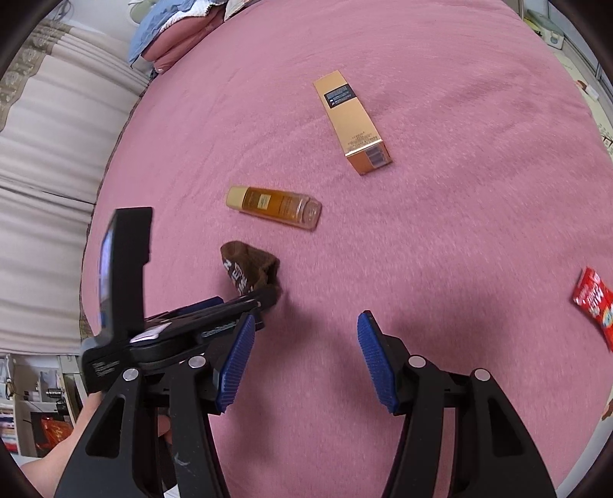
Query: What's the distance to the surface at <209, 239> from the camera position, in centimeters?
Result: 29.2 centimeters
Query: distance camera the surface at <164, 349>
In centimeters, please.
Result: 10.8 centimeters
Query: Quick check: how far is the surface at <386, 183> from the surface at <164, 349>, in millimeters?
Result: 207 millimeters
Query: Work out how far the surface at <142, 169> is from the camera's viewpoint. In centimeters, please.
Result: 52.4 centimeters
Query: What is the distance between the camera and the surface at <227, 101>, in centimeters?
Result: 35.2 centimeters
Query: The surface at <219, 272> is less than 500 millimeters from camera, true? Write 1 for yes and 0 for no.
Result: 1
